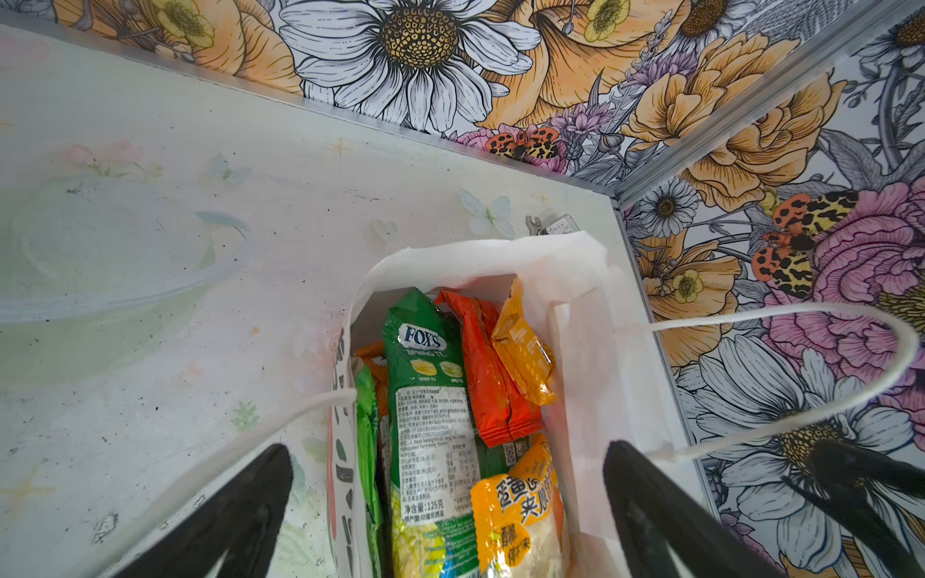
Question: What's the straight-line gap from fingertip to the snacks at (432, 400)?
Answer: About 9 centimetres.

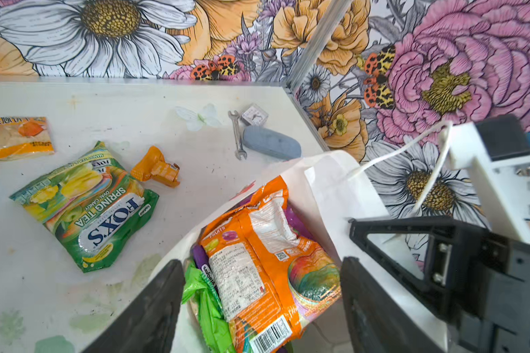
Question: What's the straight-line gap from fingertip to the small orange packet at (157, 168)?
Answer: About 39 centimetres.

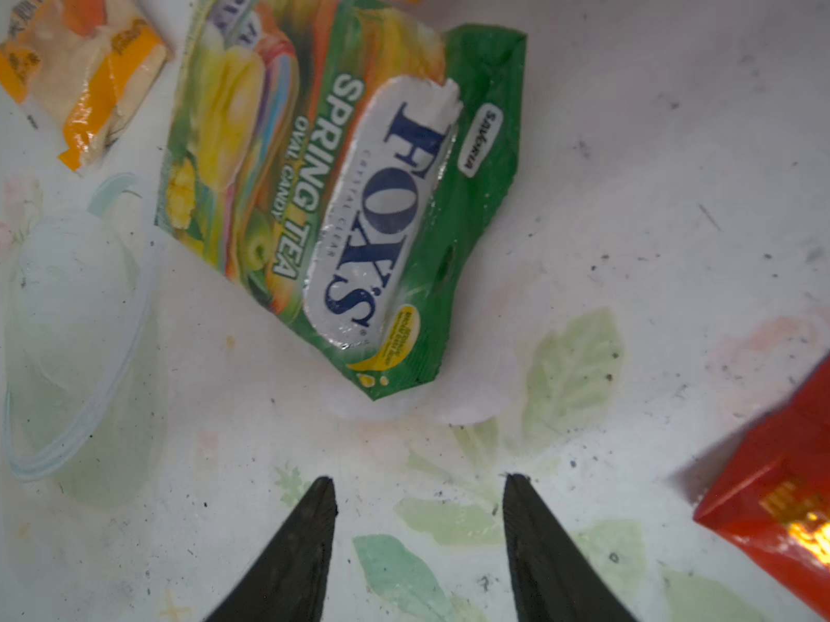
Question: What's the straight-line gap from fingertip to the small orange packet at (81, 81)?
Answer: About 26 centimetres.

